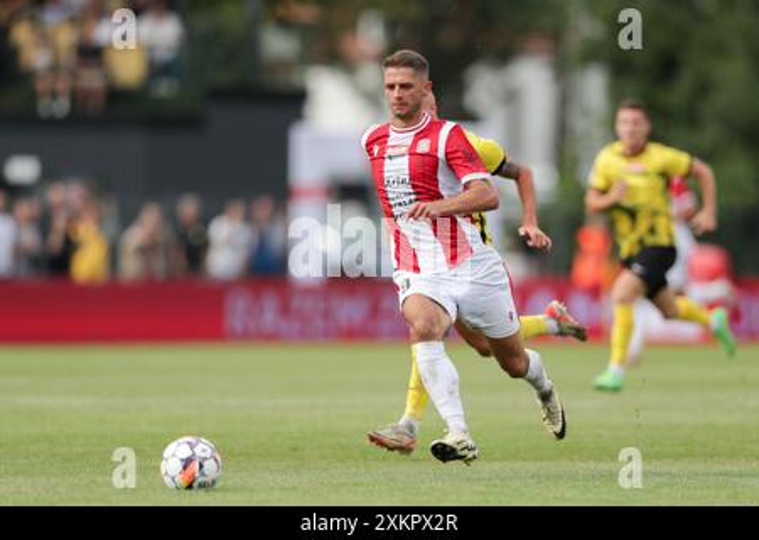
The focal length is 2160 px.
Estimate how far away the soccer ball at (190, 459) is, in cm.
1127.3
